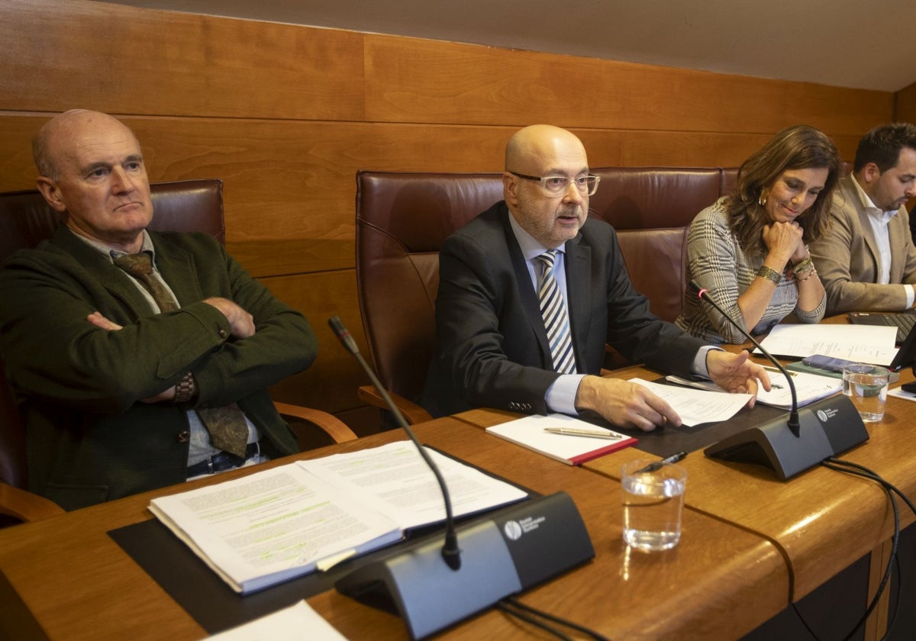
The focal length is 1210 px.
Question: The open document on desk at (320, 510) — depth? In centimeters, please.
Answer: 146.2 cm

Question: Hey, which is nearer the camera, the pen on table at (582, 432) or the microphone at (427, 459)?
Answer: The microphone

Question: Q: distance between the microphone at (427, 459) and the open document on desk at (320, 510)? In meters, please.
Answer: 0.234 m

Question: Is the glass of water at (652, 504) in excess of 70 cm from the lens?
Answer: Yes

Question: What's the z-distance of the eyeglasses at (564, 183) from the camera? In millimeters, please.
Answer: 2256 mm

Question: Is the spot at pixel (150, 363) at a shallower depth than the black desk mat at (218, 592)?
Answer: No

